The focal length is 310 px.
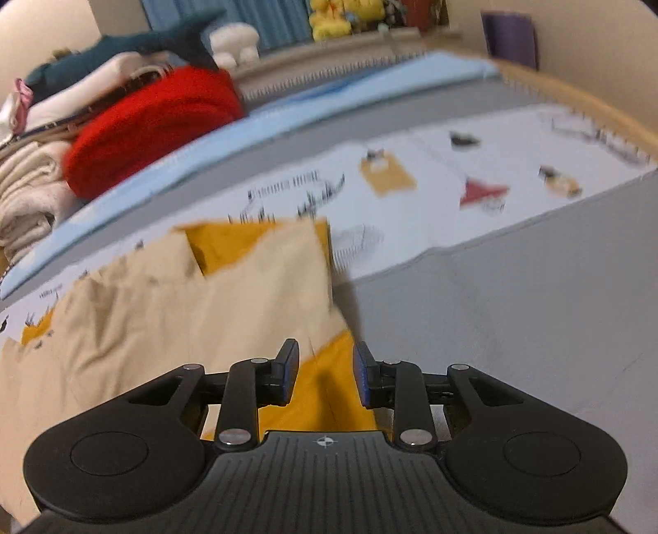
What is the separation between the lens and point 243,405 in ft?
0.226

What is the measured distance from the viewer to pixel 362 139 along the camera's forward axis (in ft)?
1.752

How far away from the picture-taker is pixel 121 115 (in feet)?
1.991

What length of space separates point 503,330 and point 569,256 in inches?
5.03

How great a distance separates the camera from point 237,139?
0.683 meters

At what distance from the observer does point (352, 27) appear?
1007mm

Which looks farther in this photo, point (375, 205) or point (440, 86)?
point (440, 86)

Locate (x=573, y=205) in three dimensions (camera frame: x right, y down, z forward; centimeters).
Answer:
(31.2, -9.0, 29.1)

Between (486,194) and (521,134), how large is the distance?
0.229m

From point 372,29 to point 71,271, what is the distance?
145.0 centimetres

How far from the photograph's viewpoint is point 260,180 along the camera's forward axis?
516 millimetres

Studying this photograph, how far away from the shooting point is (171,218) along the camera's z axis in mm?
530

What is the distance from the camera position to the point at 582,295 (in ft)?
0.710

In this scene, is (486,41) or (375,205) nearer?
(375,205)

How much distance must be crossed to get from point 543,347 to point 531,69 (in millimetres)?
1233

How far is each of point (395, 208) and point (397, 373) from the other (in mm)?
305

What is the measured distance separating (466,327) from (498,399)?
0.180m

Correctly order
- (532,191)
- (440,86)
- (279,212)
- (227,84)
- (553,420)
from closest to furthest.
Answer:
(553,420) → (532,191) → (279,212) → (440,86) → (227,84)

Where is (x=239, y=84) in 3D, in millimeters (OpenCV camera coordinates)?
(-364, -799, 1062)

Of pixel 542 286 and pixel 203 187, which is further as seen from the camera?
pixel 203 187

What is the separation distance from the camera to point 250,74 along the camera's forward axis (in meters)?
1.044

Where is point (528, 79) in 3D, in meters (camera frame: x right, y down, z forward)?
(0.547, -0.536, 0.571)

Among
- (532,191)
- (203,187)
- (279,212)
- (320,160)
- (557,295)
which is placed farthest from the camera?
(203,187)
